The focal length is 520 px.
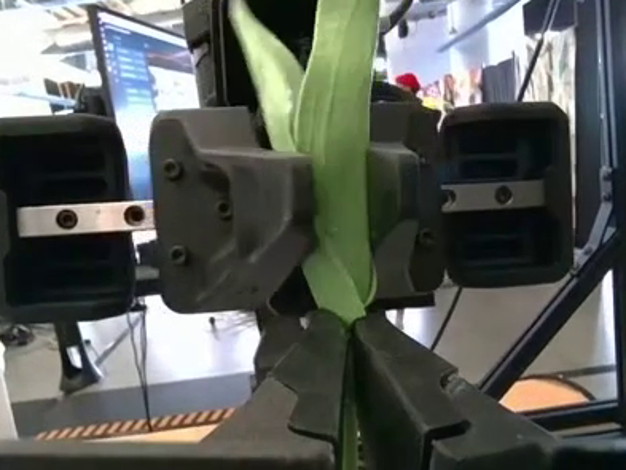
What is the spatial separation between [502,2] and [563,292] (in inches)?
200.11

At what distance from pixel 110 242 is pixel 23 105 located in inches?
218.33

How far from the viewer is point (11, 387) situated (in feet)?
10.191

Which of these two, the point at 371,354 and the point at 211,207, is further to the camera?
the point at 211,207

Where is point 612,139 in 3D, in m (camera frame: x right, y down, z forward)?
(0.273, -0.087, 0.476)

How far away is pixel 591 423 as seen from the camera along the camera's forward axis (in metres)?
0.562

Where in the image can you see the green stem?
(348, 467)

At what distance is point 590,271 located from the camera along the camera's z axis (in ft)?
1.630

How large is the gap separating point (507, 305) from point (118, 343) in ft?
8.669

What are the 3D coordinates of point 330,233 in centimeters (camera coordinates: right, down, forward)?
(0.4, 0.0, 10.8)

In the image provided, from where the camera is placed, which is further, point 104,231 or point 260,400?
point 104,231

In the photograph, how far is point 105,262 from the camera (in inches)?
6.40

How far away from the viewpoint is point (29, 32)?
4.569m

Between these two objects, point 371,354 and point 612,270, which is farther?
point 612,270

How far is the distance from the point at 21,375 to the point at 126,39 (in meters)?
2.964

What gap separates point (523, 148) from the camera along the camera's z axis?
17.9 cm

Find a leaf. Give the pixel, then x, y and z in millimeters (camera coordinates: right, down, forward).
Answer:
[340,136], at (5, -20, 106)

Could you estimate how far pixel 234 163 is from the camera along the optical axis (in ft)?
0.390

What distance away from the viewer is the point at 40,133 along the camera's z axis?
0.149m
